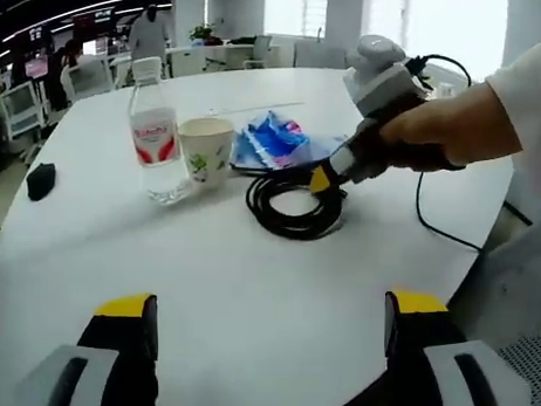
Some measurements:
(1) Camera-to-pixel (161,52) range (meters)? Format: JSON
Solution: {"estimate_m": 2.20}
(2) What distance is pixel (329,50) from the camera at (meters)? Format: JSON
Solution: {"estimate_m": 1.69}
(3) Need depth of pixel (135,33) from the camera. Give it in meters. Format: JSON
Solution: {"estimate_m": 1.87}
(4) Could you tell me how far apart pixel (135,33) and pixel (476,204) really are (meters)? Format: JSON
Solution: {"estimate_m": 2.97}
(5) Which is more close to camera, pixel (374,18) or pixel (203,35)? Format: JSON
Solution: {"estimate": "pixel (374,18)"}
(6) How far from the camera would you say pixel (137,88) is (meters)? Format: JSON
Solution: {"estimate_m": 0.21}
